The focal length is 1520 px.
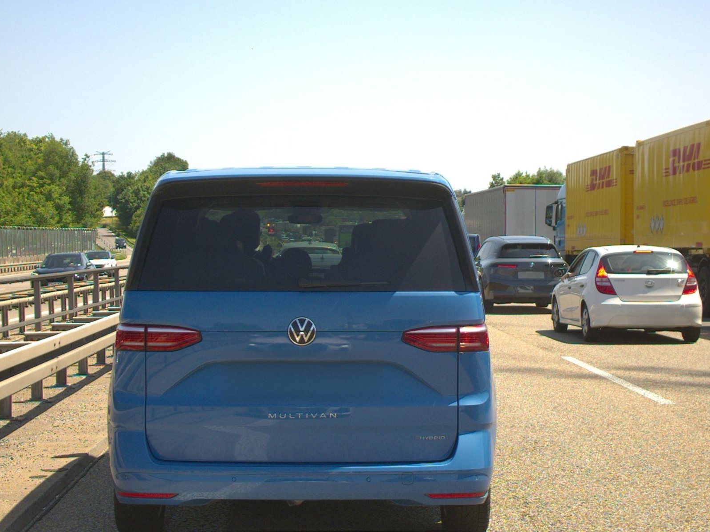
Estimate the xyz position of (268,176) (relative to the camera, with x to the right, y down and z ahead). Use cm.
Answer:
(-42, -43, 742)

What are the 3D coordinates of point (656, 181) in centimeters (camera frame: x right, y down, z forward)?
(725, -200, 3659)

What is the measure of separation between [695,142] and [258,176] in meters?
26.7

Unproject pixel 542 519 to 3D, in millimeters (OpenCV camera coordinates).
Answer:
(1043, 1405, 8491)

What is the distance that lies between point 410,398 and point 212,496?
39.7 inches

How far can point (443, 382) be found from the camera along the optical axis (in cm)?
701

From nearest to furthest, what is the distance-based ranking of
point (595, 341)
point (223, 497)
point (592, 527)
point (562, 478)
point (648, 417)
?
point (223, 497) → point (592, 527) → point (562, 478) → point (648, 417) → point (595, 341)

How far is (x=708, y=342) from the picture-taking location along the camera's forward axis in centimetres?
2325

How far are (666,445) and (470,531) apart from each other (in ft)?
14.4

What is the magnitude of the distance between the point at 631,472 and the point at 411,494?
3.70 meters

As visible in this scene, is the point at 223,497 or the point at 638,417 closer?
the point at 223,497

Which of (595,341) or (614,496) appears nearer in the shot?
(614,496)

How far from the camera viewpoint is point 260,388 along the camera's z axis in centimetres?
698

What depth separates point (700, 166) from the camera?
107 feet

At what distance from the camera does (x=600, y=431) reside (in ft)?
40.3

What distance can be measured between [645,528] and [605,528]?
0.71 ft

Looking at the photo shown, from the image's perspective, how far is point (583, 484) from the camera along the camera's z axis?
9.67 m

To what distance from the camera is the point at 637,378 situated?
17096 mm

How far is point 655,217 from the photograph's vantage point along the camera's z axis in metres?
36.6

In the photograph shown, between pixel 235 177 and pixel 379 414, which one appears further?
pixel 235 177

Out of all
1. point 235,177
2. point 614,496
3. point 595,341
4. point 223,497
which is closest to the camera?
point 223,497

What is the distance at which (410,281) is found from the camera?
23.0ft

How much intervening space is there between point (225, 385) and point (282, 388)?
262 mm
